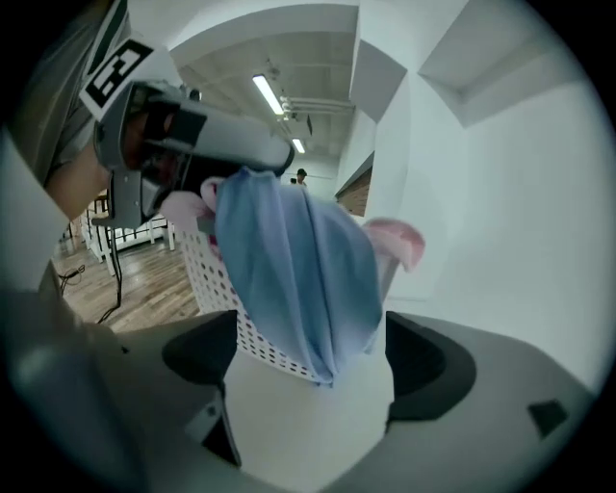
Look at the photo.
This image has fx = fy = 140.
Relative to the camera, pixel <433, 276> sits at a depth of 35.5 cm.
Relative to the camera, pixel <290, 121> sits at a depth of 289.4 cm.
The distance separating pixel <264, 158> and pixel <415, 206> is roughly 39.2 cm.
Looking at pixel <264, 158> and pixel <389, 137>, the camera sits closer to pixel <264, 158>.
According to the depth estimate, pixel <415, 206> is 32.4 cm from the camera.
